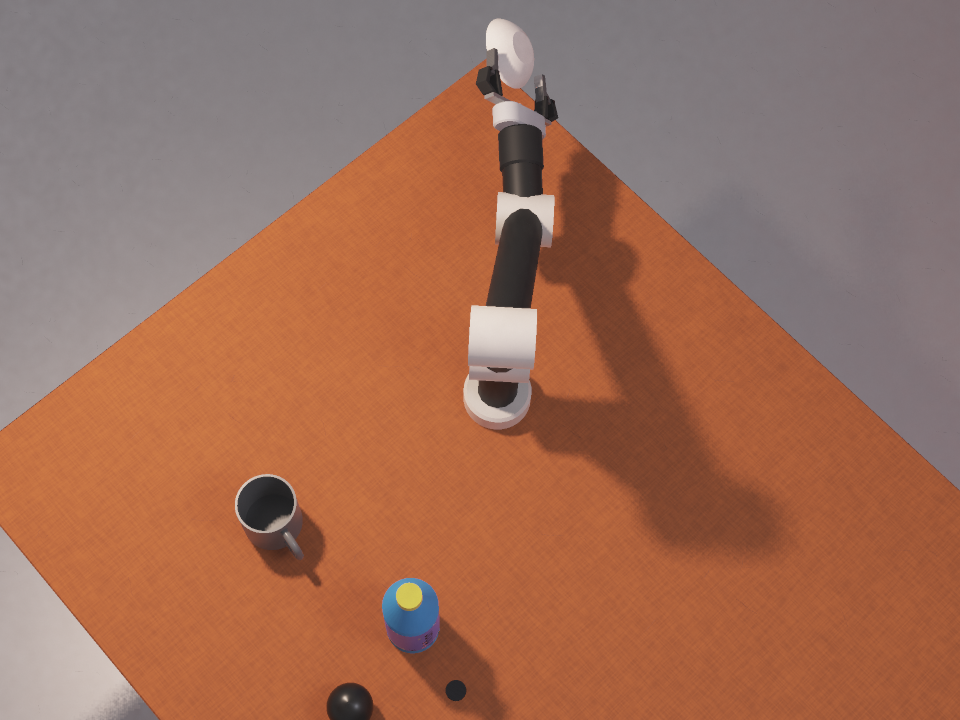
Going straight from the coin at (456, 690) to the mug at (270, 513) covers 0.3m.
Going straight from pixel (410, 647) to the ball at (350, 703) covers 0.1m.
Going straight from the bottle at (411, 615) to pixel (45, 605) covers 1.3m.
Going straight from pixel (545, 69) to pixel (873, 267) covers 0.8m.
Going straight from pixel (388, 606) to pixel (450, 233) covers 0.6m.
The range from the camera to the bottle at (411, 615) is 1.6m.
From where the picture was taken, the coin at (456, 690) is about 1.8m away.
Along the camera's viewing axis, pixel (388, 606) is 1.7m out.
